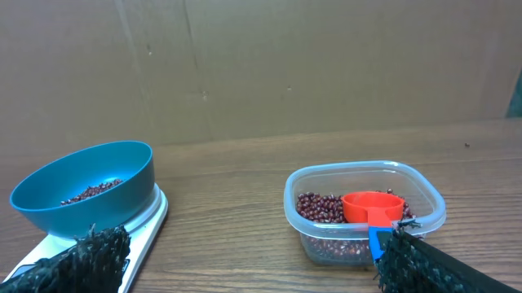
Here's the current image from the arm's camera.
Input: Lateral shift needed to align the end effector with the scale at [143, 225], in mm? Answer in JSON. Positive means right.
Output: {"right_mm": -156}
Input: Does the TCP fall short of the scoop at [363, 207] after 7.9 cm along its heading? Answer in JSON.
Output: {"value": true}
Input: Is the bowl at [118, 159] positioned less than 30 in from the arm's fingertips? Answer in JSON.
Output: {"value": true}
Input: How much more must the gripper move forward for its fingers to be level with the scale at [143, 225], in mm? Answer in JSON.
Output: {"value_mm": 205}
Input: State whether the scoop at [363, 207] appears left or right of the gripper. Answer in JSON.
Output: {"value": "right"}
